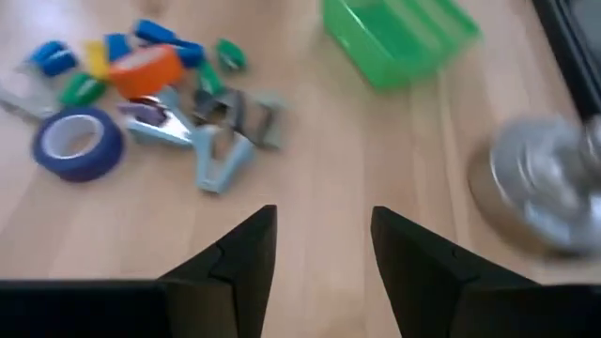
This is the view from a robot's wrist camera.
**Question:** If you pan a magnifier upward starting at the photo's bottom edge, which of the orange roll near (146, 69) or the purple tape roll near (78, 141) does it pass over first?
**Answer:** the purple tape roll

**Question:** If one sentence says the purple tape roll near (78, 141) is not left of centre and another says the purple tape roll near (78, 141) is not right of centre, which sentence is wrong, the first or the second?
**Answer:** the first

